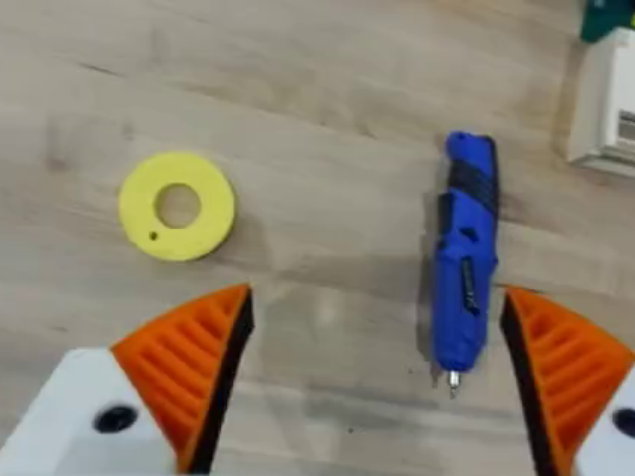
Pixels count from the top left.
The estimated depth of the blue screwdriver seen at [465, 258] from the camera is 18.2 inches.
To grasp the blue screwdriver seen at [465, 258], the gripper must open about 2.0 inches.
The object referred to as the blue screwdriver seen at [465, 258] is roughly 8.8 inches long.
